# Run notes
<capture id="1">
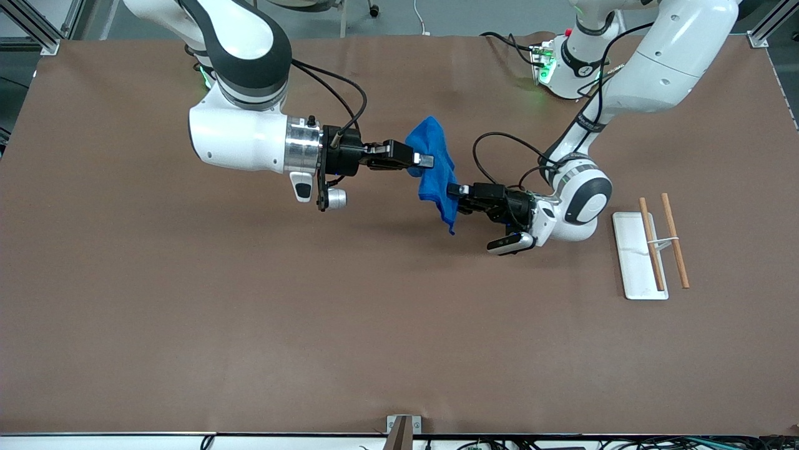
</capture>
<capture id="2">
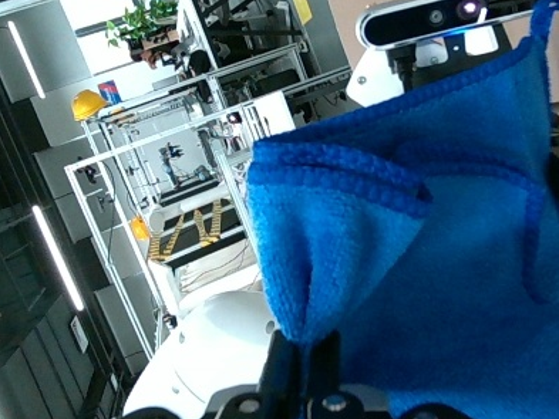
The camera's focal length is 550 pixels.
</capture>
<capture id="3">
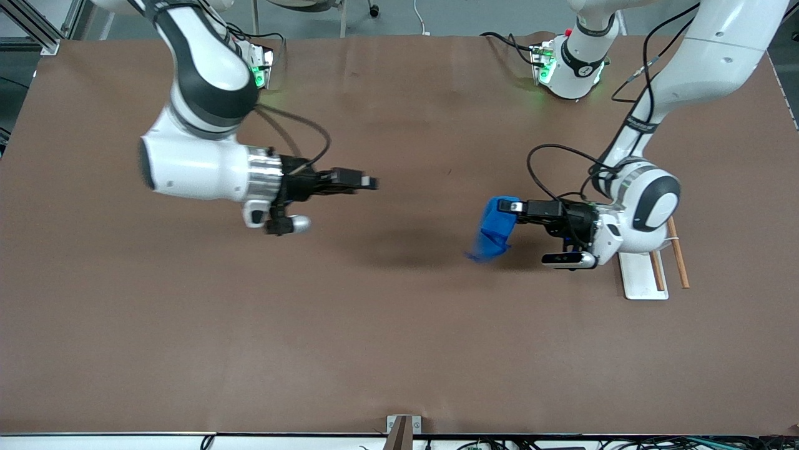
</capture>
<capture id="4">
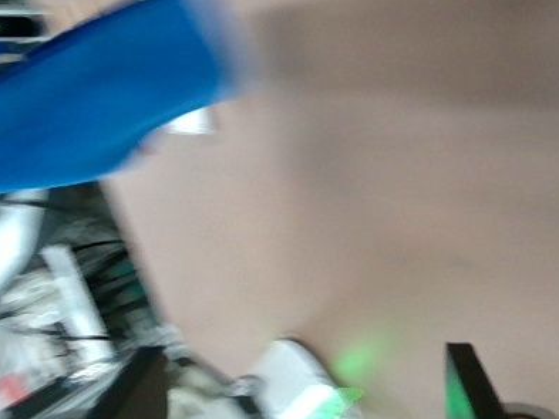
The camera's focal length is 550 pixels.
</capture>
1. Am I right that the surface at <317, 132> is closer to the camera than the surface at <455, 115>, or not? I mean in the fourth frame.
No.
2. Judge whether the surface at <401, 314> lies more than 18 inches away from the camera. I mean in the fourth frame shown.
Yes.
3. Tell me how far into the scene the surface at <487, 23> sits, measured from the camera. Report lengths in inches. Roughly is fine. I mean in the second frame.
12
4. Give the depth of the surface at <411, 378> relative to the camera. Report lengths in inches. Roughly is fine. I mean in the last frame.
28
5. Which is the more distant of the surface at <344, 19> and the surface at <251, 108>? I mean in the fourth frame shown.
surface at <251, 108>
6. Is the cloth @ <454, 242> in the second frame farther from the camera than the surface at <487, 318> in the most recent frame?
No.
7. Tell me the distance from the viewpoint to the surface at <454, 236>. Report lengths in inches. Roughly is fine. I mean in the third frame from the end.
6
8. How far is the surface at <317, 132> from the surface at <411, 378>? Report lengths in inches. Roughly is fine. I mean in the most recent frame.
13
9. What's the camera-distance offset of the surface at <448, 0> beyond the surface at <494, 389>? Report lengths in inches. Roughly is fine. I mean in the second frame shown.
6
